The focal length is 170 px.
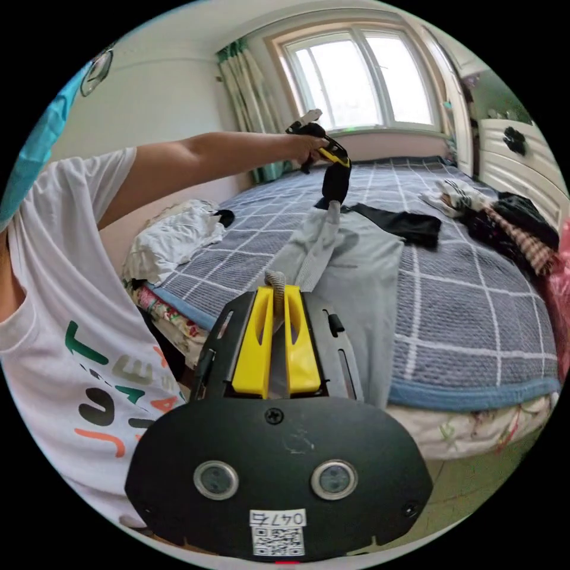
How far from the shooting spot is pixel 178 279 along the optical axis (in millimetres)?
542

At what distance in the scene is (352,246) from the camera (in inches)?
16.02

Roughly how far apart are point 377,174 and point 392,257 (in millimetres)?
1146

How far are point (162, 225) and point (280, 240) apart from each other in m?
0.684

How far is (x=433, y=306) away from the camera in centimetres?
23.7

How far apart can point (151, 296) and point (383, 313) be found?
75.0 cm

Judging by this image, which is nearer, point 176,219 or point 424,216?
point 424,216

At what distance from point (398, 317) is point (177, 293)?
597mm

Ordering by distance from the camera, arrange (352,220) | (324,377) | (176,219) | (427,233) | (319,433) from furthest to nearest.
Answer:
(176,219), (352,220), (427,233), (324,377), (319,433)

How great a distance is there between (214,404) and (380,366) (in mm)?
233

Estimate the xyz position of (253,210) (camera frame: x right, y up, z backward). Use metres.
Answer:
(-0.201, 0.470, -0.934)

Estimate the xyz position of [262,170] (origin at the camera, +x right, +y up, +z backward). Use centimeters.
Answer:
(-29.0, 143.5, -173.2)

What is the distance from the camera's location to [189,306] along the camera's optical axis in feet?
1.336

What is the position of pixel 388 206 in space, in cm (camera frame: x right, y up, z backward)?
(41.8, 33.5, -56.0)

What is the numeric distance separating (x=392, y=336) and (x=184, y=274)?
0.657m

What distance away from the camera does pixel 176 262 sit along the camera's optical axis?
63.0cm

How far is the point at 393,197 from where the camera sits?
0.617 m

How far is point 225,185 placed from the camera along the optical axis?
161.8 cm

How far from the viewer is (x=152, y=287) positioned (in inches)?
21.90

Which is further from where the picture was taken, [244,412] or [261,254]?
[261,254]

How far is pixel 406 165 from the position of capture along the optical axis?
1.147m

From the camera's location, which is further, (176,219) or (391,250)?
(176,219)

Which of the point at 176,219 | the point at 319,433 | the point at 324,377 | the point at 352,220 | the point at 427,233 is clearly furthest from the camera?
the point at 176,219
